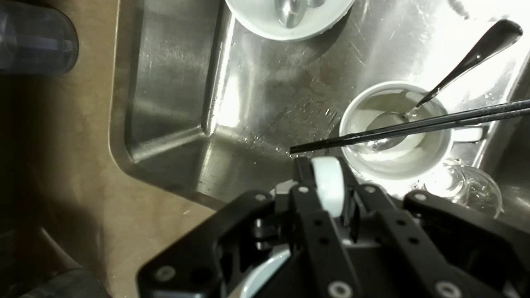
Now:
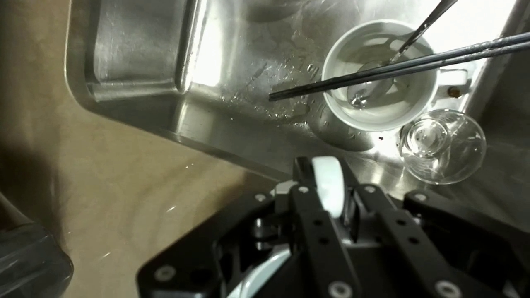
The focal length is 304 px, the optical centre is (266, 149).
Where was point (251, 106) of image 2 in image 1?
[273, 147]
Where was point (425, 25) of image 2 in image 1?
[438, 89]
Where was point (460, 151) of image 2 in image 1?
[477, 202]
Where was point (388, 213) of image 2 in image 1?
on the gripper
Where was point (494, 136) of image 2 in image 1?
[510, 187]
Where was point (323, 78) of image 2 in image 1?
[341, 133]
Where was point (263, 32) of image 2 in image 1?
[283, 79]
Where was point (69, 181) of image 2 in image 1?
[113, 234]
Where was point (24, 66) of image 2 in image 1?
[73, 135]
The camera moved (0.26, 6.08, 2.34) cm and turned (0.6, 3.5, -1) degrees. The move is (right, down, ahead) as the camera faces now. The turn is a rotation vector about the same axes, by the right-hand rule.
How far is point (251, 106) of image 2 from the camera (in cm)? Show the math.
Match in image 1: (273, 147)
Lens distortion: small
With the camera's turn undone = (273, 147) rotated by (-0.6, -3.5, 1) degrees = (254, 150)
Disparity in y = 150 − 106 = 44 px
Pixels from centre = 150 − 149 = 1 px
Depth = (focal length × move down − pixels from centre × move ahead) / disparity = (304 × 6.08 − 1 × 2.34) / 44 = (1848.32 − 2.34) / 44 = 1845.98 / 44 = 42.0 cm
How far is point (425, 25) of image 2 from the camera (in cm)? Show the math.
Match in image 1: (438, 89)
Lens distortion: small
With the camera's turn undone = (438, 89) rotated by (-0.6, -3.5, 1) degrees = (415, 97)
Disparity in y = 97 − 25 = 72 px
Pixels from centre = 97 − 149 = -52 px
Depth = (focal length × move down − pixels from centre × move ahead) / disparity = (304 × 6.08 − (-52) × 2.34) / 72 = (1848.32 − (-121.68)) / 72 = 1970 / 72 = 27.4 cm
